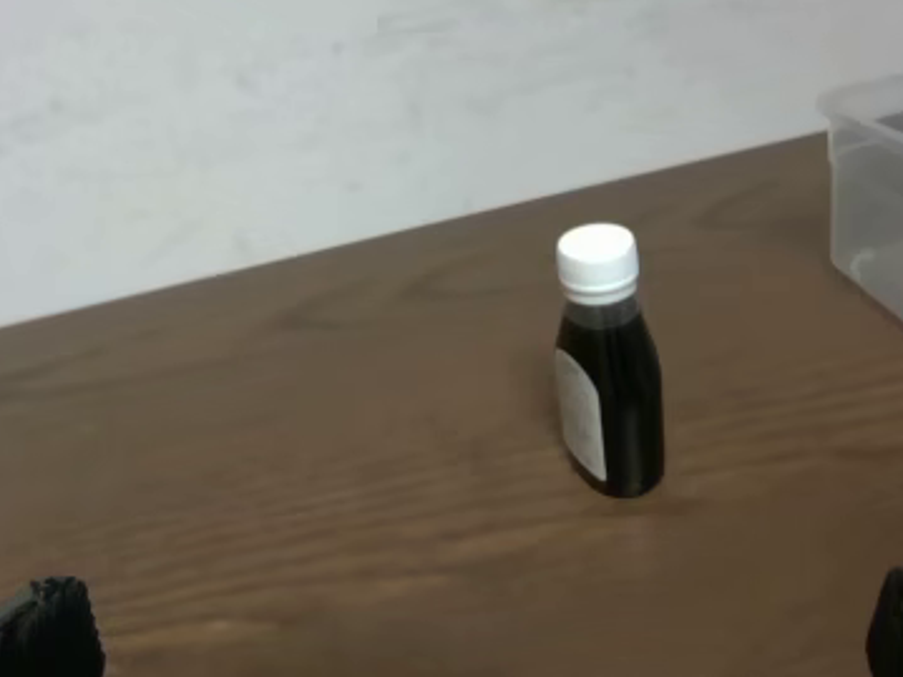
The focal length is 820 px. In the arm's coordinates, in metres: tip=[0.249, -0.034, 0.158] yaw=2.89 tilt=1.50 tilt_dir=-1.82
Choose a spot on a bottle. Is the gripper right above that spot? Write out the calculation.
Bottle: pixel (604, 361)
Going straight down, the gripper lands: below the picture
Offset right in the picture ≈ 0.041 m
Offset up in the picture ≈ 0.198 m
Picture right, in the arm's axes = (cos(yaw), sin(yaw)) = (cos(2.89), sin(2.89)) = (-0.969, 0.249)
Picture up, in the arm's axes = (-sin(yaw), cos(yaw)) = (-0.249, -0.969)
Move = offset right * picture right + offset up * picture up = 0.041 * (-0.969, 0.249) + 0.198 * (-0.249, -0.969) = (-0.089, -0.182) m
Goal = tip + move = (0.249, -0.034) + (-0.089, -0.182) = (0.160, -0.216) m
Length of the move = sqrt((-0.089)^2 + (-0.182)^2) = 0.203 m
Lined up (within 0.02 m)? 0.203 >= 0.02, so no
